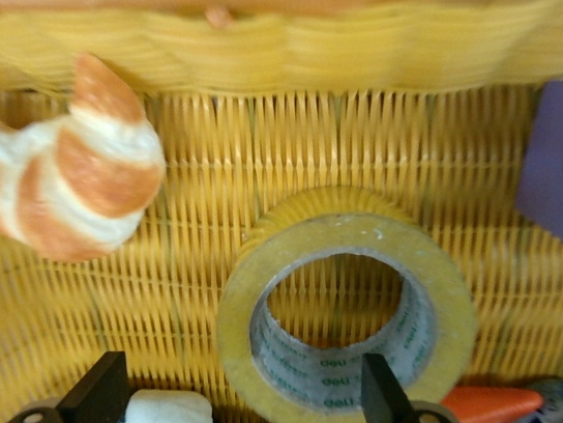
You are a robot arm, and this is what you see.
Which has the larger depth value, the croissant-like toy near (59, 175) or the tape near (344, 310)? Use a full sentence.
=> Comparing how far the croissant-like toy near (59, 175) and the tape near (344, 310) are from the camera, the farther is the tape.
